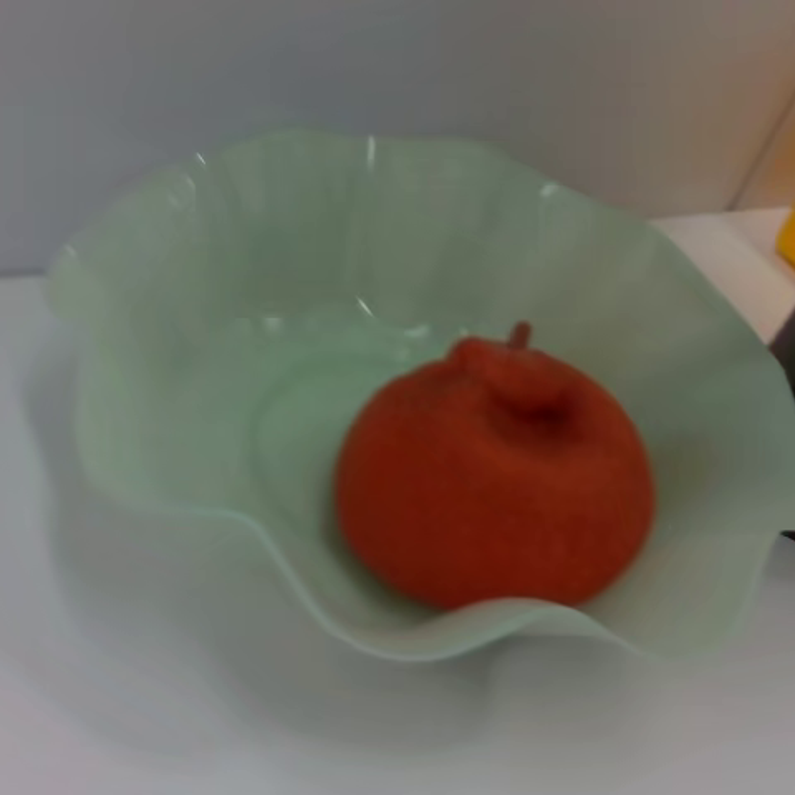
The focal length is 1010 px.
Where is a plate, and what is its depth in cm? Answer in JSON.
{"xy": [184, 249], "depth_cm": 33.4}
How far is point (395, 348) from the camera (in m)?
0.37
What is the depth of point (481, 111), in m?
0.38
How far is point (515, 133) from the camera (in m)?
0.40
